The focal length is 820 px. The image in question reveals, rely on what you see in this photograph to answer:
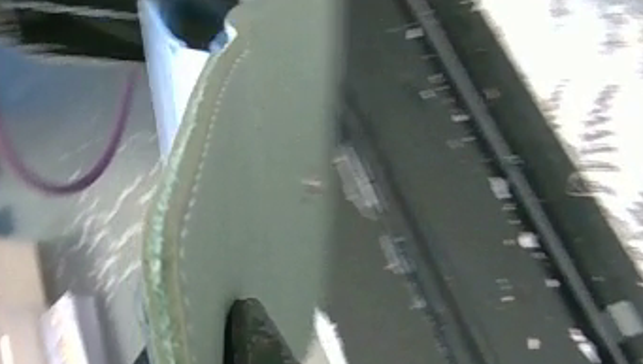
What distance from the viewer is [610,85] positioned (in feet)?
1.11

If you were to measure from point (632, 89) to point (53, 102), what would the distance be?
457mm

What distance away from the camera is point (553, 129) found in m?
0.35

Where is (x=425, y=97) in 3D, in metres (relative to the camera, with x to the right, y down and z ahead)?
(0.048, -0.040, 0.397)

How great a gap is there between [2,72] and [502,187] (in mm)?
510

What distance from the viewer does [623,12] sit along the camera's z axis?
0.34m

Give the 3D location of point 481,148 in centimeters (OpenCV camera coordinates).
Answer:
(7.0, -1.5, 37.7)

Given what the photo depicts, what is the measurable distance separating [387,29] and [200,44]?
0.748 ft

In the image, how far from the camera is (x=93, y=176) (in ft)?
1.93

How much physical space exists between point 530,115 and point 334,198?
112mm

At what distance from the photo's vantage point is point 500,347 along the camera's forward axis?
0.36m

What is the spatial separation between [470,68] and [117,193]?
11.45 inches

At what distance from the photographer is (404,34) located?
0.41 m

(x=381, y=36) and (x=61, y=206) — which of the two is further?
(x=61, y=206)

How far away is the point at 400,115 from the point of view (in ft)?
1.33

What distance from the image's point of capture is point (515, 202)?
365 mm

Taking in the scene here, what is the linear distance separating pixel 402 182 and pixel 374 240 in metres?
0.03

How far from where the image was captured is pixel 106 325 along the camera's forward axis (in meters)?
0.58

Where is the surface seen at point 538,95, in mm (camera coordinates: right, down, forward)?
(90, -36, 357)
